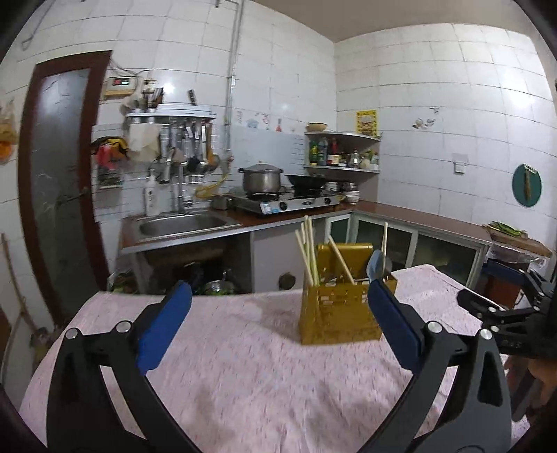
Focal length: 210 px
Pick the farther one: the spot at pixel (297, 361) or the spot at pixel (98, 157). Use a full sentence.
Given the spot at pixel (297, 361) and the spot at pixel (98, 157), the farther one from the lens is the spot at pixel (98, 157).
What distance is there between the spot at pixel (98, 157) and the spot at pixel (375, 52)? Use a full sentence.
The actual distance between the spot at pixel (98, 157) and the spot at pixel (375, 52) is close to 2644 millimeters.
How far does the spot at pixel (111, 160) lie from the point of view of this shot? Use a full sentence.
From where the picture was taken, the spot at pixel (111, 160) is about 950 millimeters away.
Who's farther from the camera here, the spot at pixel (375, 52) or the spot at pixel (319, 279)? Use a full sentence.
Comparing the spot at pixel (319, 279) and the spot at pixel (375, 52), the more distant object is the spot at pixel (375, 52).
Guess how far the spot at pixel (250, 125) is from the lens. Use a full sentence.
The spot at pixel (250, 125) appears at a camera distance of 1547 millimeters.
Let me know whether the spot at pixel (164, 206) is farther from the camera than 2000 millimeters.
no
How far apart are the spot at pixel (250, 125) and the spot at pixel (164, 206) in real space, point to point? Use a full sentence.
In the real scene, the spot at pixel (250, 125) and the spot at pixel (164, 206) are separated by 880 millimeters, point to point.
